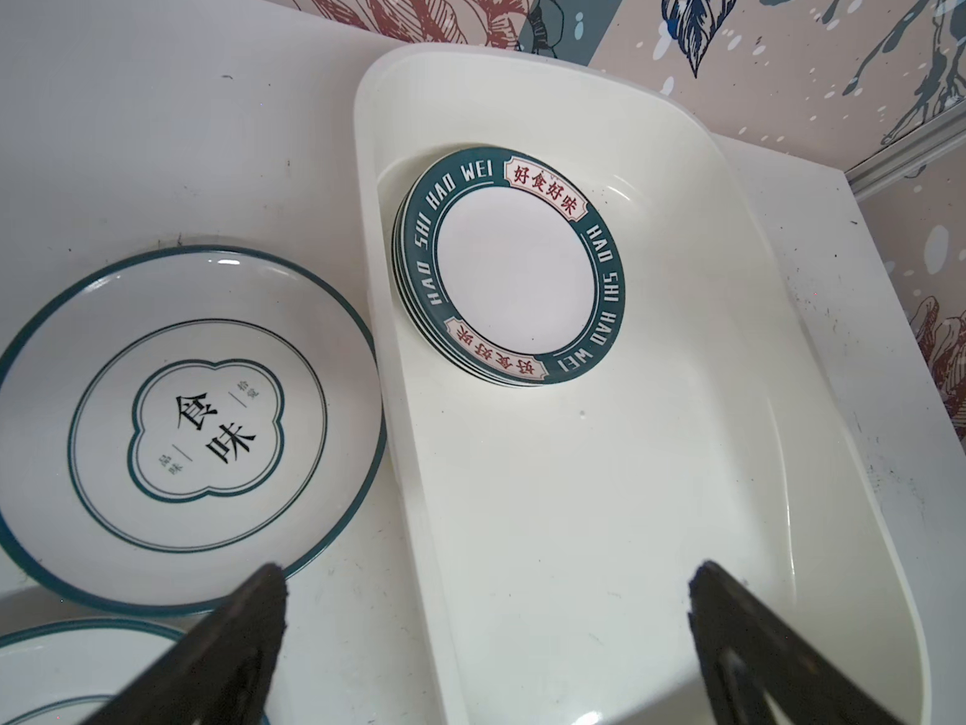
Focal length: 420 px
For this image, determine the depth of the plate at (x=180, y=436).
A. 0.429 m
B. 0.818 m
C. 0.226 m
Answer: C.
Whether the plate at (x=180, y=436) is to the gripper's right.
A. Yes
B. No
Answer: B.
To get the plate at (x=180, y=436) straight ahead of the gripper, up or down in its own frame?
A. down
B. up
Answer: A.
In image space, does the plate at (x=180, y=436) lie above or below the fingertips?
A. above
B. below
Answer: A.
